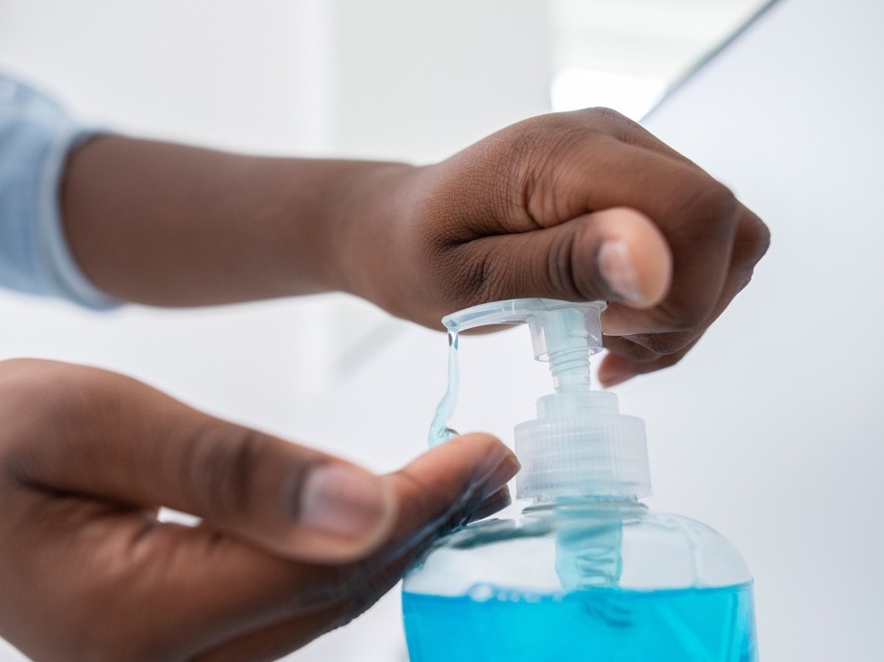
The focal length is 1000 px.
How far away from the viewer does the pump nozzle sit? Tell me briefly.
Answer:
Its depth is about 0.245 m.
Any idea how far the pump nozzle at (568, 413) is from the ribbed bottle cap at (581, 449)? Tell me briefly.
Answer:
About 0.010 m apart.
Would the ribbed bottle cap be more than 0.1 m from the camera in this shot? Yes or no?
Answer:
Yes
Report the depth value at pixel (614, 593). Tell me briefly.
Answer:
The camera is 0.226 m from pixel (614, 593).
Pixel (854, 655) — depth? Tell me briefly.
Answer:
Pixel (854, 655) sits about 0.242 m away.
